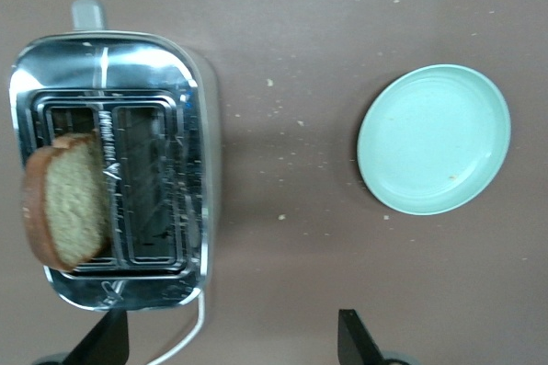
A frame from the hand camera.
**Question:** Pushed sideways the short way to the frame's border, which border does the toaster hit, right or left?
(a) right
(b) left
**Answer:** (b) left

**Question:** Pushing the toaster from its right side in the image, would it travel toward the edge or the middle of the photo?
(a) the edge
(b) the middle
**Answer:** (a) the edge

